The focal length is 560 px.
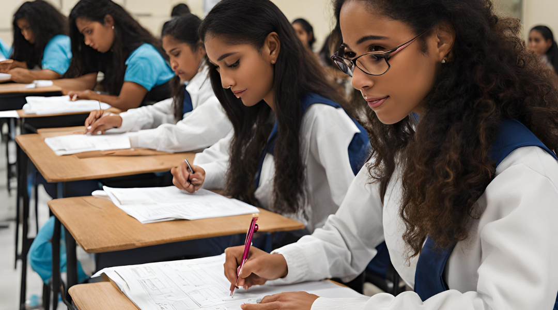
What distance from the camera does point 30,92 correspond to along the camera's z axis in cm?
347

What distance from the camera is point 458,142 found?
2.83ft

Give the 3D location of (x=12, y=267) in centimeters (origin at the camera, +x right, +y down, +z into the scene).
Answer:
(-150, 63, 315)

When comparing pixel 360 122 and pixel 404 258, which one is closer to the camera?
pixel 404 258

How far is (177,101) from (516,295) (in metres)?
2.48

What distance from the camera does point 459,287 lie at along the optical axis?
0.96 metres

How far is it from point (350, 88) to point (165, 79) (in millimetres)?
2120

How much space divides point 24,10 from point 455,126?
14.4 feet

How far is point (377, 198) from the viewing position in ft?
4.10

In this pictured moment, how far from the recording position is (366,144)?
1805 millimetres

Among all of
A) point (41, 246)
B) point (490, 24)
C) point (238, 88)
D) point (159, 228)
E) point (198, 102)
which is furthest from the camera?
point (198, 102)

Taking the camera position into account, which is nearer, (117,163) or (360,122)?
(360,122)

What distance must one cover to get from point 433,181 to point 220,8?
1071 mm

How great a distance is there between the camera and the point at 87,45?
3.78m

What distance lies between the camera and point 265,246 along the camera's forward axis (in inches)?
59.8

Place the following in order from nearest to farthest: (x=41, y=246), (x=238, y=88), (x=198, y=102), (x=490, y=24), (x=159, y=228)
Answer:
(x=490, y=24), (x=159, y=228), (x=238, y=88), (x=41, y=246), (x=198, y=102)

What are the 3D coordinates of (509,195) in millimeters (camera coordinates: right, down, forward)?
(338, 59, 822)

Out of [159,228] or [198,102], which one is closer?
[159,228]

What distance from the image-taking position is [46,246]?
2.19 m

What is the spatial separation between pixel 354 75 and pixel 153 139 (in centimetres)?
173

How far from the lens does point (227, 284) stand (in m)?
1.16

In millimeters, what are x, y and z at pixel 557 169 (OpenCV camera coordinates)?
(425, 22, 856)

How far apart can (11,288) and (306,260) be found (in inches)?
86.8
